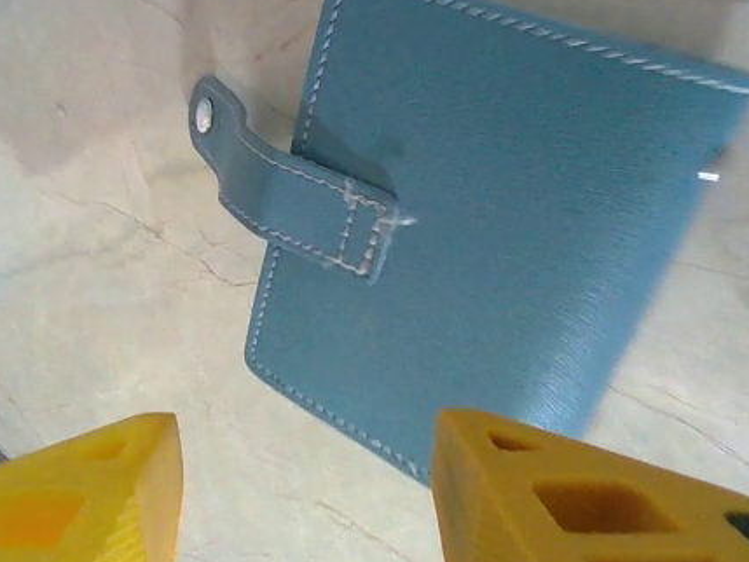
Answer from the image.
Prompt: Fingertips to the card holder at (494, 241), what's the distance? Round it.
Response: My estimate: 6 cm.

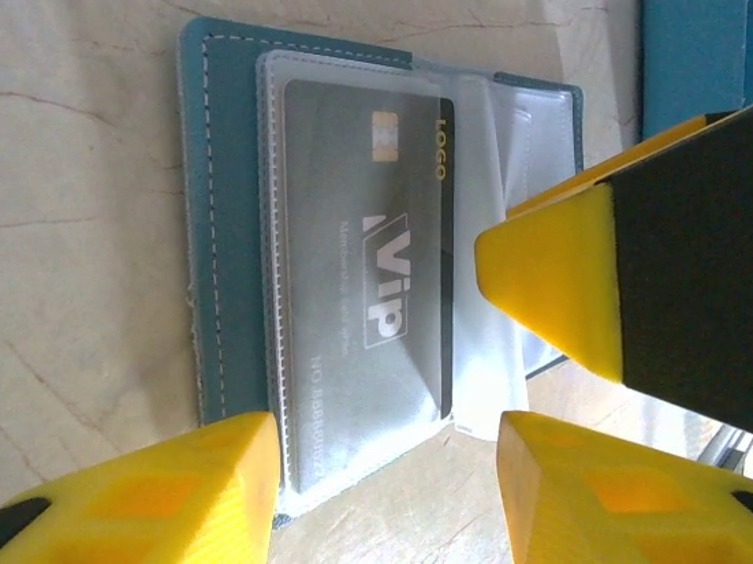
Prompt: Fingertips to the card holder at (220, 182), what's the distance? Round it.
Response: My estimate: 5 cm.

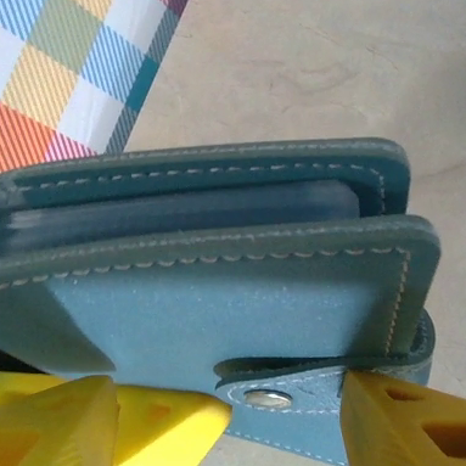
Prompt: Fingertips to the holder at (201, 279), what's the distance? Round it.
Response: My estimate: 4 cm.

